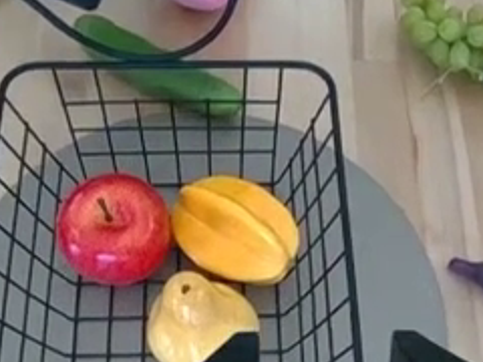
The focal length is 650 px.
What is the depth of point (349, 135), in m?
0.568
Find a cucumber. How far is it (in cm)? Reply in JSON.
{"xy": [186, 85], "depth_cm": 54.5}
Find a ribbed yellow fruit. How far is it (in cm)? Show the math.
Location: (234, 226)
Edge pixels: (178, 203), (295, 256)
Size in pixels = √((295 − 178)² + (256 − 203)²) = 128 px
True size ≈ 9.5 cm
Distance from the camera = focal length × true size / size in pixels = 650 × 9.5 / 128 = 48.2 cm
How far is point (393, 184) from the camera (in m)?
0.550
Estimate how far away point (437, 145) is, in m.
0.567
